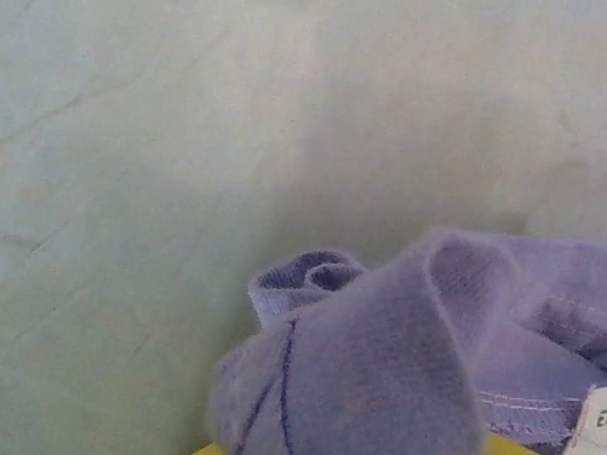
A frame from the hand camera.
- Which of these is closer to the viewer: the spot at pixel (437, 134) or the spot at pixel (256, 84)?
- In this photo, of the spot at pixel (437, 134) and the spot at pixel (256, 84), the one closer to the camera is the spot at pixel (256, 84).
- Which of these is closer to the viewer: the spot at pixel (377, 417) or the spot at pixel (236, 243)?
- In this photo, of the spot at pixel (377, 417) and the spot at pixel (236, 243), the one closer to the camera is the spot at pixel (377, 417).
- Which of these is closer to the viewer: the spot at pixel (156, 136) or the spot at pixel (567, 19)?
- In this photo, of the spot at pixel (156, 136) and the spot at pixel (567, 19), the one closer to the camera is the spot at pixel (156, 136).
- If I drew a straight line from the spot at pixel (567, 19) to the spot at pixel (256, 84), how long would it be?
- The spot at pixel (567, 19) and the spot at pixel (256, 84) are 104 mm apart.
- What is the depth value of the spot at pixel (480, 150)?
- The camera sees the spot at pixel (480, 150) at a depth of 134 mm.
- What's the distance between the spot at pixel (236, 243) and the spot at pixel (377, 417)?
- The Euclidean distance from the spot at pixel (236, 243) to the spot at pixel (377, 417) measures 45 mm.
